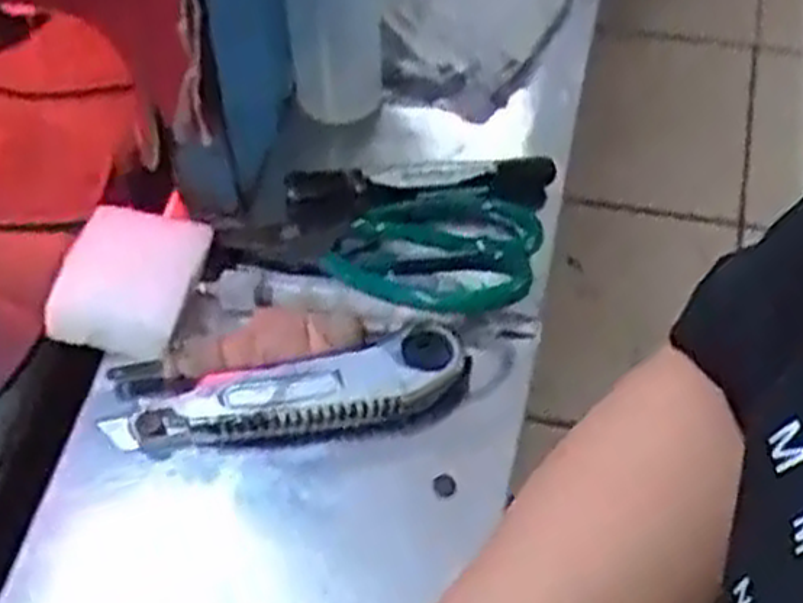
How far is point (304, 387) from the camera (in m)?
0.499
